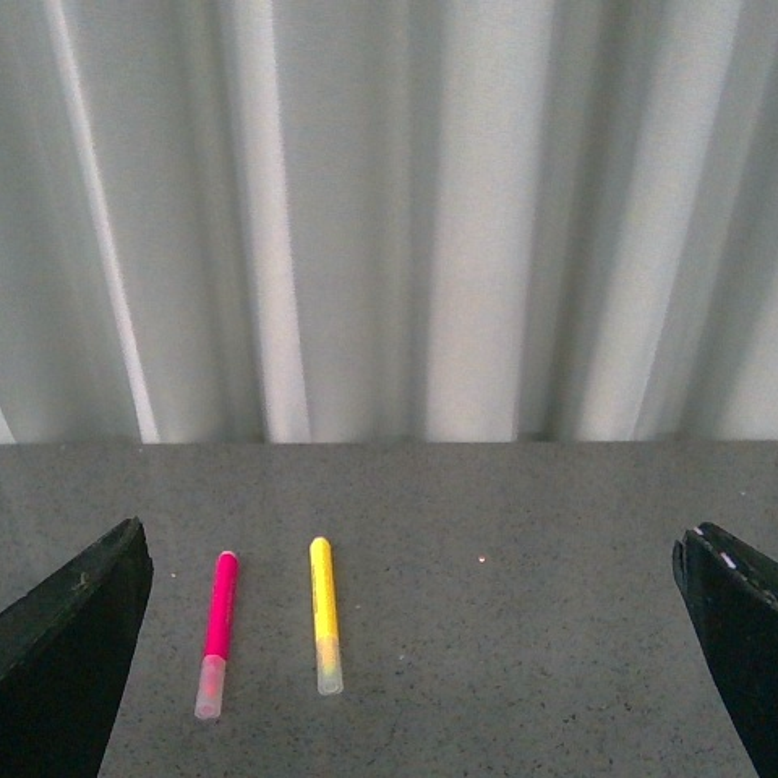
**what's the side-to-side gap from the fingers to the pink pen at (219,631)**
97 millimetres to the left.

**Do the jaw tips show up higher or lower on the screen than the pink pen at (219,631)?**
Higher.

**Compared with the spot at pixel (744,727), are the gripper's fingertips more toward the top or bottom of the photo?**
Top.

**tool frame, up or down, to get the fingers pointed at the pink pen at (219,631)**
Down.

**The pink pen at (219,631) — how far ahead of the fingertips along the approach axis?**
219 millimetres.

